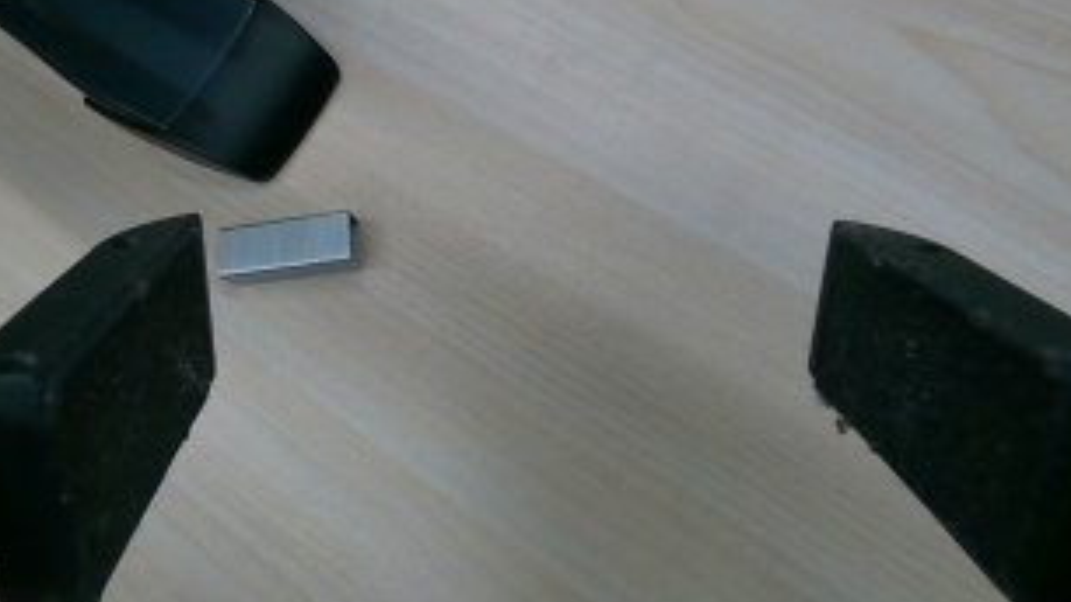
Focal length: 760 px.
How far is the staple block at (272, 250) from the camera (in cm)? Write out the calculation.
Physical size: about 3.2 cm
Edge pixels: (223, 257), (351, 239)
Apparent size = sqrt((351 - 223)^2 + (257 - 239)^2) = 129 px
Distance = focal length * physical size / apparent size = 760 * 3.2 / 129 = 18.9 cm
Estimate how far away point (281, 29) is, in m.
0.198
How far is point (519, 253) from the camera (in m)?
0.183
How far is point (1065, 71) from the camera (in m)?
0.171
